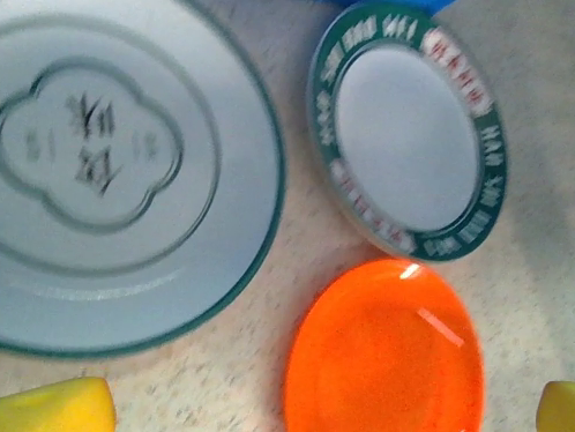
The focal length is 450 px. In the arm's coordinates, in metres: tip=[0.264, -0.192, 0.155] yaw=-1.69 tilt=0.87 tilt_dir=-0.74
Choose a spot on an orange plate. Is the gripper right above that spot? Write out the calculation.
Orange plate: pixel (386, 385)
Going straight down, the gripper lands at: (152, 363)
Offset right in the image: about 0.138 m
Offset up in the image: about -0.017 m
Image right, in the arm's axes = (cos(yaw), sin(yaw)) = (cos(-1.69), sin(-1.69)) = (-0.119, -0.993)
Image up, in the arm's axes = (-sin(yaw), cos(yaw)) = (0.993, -0.119)
Move = offset right * image right + offset up * image up = 0.138 * (-0.119, -0.993) + (-0.017) * (0.993, -0.119) = (-0.033, -0.135) m
Goal = tip + move = (0.264, -0.192) + (-0.033, -0.135) = (0.231, -0.327) m
Distance to move = sqrt((-0.033)^2 + (-0.135)^2) = 0.139 m
Lined up (within 0.02 m)? 0.139 >= 0.02, so no
